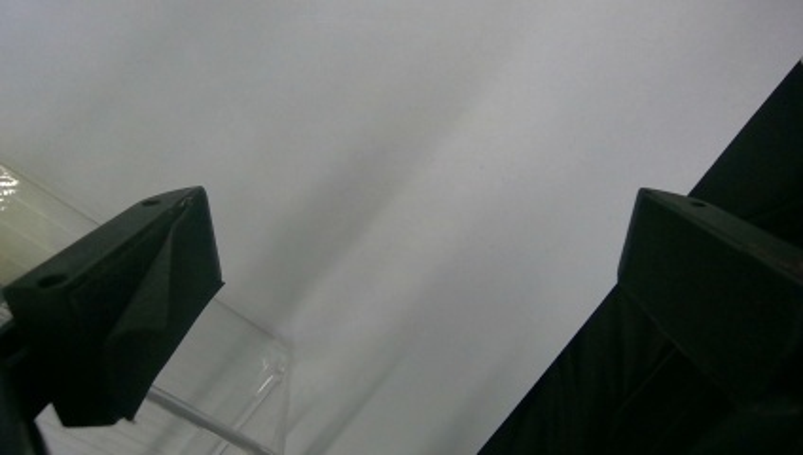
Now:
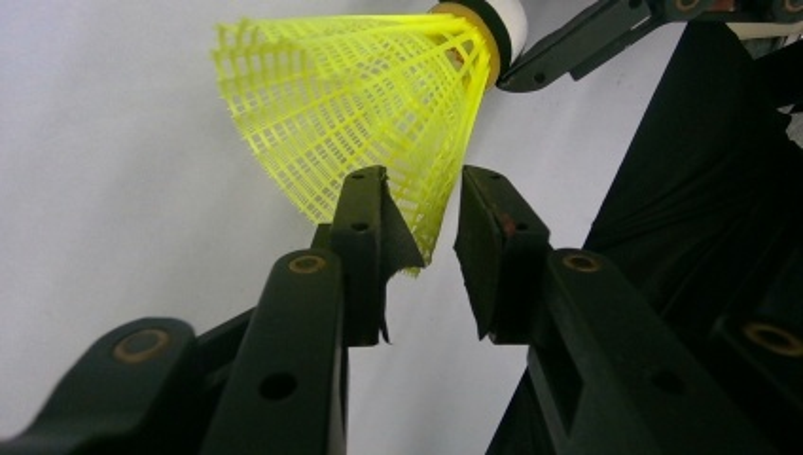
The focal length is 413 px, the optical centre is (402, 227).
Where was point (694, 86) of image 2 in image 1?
[772, 138]
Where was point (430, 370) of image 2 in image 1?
[503, 304]
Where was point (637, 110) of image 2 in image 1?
[727, 135]
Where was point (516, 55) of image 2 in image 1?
moved
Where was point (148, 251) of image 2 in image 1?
[324, 130]
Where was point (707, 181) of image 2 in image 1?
[762, 226]
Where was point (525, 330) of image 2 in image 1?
on the gripper
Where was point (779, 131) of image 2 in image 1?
out of view
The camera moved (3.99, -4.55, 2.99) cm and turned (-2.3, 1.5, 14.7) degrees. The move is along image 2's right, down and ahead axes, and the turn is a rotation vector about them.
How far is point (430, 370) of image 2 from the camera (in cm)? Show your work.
In image 1: (503, 304)
Lens distortion: small
With the camera's turn undone = (503, 304) rotated by (2.3, -1.5, -14.7) degrees = (505, 260)
Disparity in y = 260 − 370 = -110 px
Pixels from centre = 260 − 227 = 33 px
Depth = (focal length × move down − pixels from centre × move ahead) ÷ disparity = (413 × (-4.55) − 33 × 2.99) ÷ (-110) = (-1879.15 − 98.67) ÷ (-110) = -1977.82 ÷ (-110) = 18.0 cm
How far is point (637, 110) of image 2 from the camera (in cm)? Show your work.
In image 1: (727, 135)
Lens distortion: small
With the camera's turn undone = (727, 135) rotated by (2.3, -1.5, -14.7) degrees = (679, 42)
Disparity in y = 42 − 110 = -68 px
Pixels from centre = 42 − 227 = -185 px
Depth = (focal length × move down − pixels from centre × move ahead) ÷ disparity = (413 × (-4.55) − (-185) × 2.99) ÷ (-68) = (-1879.15 − (-553.15)) ÷ (-68) = -1326 ÷ (-68) = 19.5 cm
